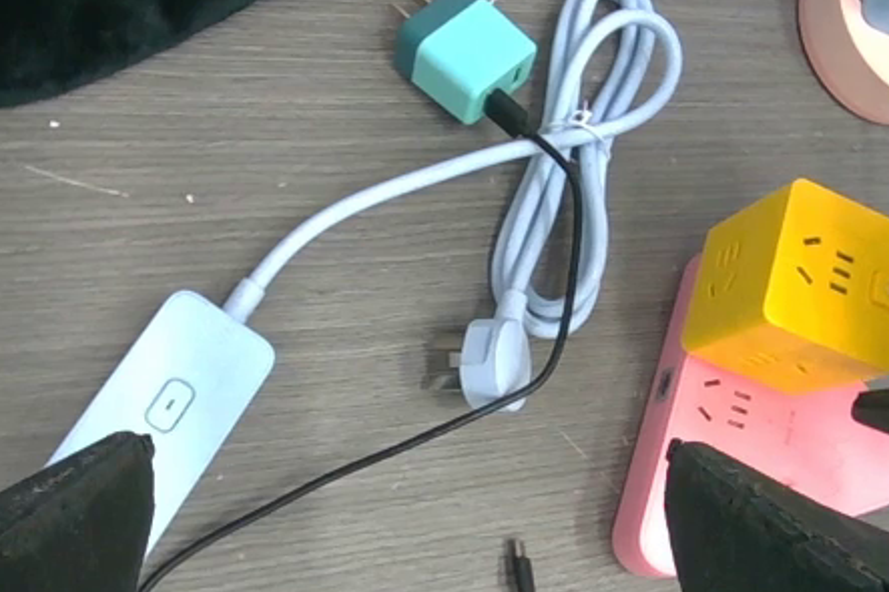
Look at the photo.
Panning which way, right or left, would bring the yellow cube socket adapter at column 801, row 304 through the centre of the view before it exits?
Right.
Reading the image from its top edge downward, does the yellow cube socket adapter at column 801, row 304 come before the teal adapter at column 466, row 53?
No.
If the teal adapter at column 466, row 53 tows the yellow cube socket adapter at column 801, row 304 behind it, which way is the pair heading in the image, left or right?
Left.
